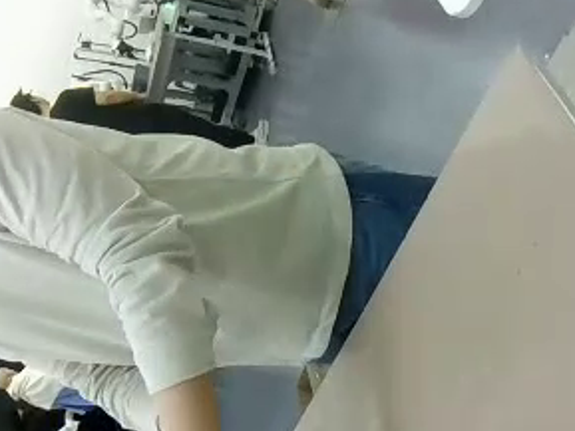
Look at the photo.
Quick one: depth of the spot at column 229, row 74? 4.97 meters
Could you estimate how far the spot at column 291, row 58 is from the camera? 4.58 meters
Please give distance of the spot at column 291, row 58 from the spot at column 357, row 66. 1.16 meters
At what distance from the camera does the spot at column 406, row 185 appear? 1.08 meters
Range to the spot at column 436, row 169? 2.58 meters
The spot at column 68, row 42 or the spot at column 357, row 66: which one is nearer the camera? the spot at column 357, row 66
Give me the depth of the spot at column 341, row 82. 3.66 meters
